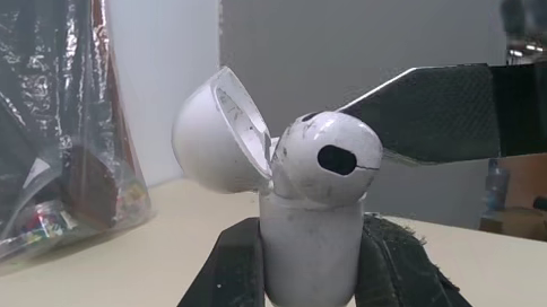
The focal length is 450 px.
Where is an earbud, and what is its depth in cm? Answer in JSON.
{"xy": [327, 156], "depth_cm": 7.1}
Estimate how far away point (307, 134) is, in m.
0.07
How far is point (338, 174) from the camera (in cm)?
7.1
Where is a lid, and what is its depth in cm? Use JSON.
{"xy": [215, 132], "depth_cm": 7.6}
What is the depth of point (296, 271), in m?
0.08
